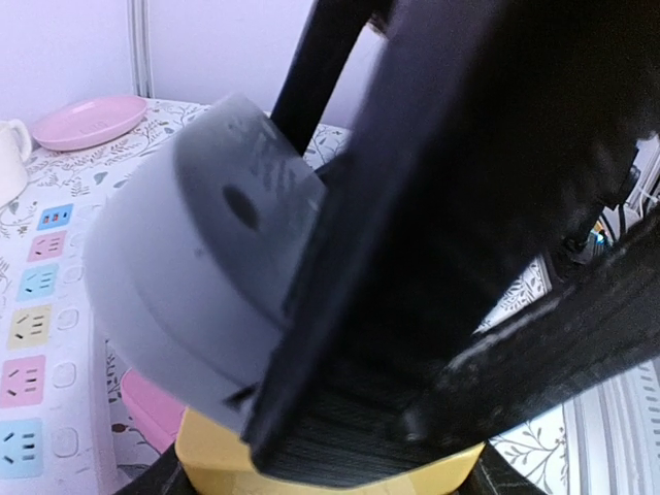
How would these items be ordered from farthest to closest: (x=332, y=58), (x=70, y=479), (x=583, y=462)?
(x=583, y=462)
(x=70, y=479)
(x=332, y=58)

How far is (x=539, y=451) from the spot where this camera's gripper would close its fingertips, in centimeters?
17.9

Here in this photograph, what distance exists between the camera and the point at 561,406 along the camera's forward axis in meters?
0.197

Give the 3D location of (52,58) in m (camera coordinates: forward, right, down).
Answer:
(0.407, -0.461, -0.309)

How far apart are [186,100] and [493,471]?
75.3 cm

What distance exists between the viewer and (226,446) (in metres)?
0.061

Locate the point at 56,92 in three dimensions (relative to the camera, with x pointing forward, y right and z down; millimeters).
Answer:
(444, -467, -259)

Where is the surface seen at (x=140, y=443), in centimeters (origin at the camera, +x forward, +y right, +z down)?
(15.7, -10.5, 11.4)

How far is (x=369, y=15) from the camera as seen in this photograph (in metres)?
0.074

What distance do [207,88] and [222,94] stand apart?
35mm

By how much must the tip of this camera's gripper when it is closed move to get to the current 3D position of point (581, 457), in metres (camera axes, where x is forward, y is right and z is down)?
(0.070, 0.172, 0.094)

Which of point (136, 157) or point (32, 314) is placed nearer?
point (32, 314)

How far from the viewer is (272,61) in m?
0.549

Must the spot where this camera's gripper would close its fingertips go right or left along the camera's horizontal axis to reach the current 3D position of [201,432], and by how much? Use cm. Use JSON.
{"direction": "left", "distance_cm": 2.6}

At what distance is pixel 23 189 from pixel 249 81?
420mm

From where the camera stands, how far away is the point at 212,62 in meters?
0.579

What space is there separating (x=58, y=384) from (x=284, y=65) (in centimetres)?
56.2

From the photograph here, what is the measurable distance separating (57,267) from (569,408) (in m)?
0.392

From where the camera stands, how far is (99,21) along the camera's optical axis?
0.468 m

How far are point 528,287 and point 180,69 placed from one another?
69.3 centimetres

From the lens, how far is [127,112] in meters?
0.495

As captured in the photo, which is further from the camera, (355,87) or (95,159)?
(355,87)

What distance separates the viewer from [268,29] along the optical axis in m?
0.515

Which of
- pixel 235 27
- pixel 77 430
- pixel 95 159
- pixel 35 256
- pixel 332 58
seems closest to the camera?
pixel 332 58

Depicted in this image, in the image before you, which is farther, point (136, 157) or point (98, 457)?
point (136, 157)

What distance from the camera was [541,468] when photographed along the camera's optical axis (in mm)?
162

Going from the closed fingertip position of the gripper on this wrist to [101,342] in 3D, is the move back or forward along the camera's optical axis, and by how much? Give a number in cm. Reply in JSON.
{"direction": "forward", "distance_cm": 9.7}
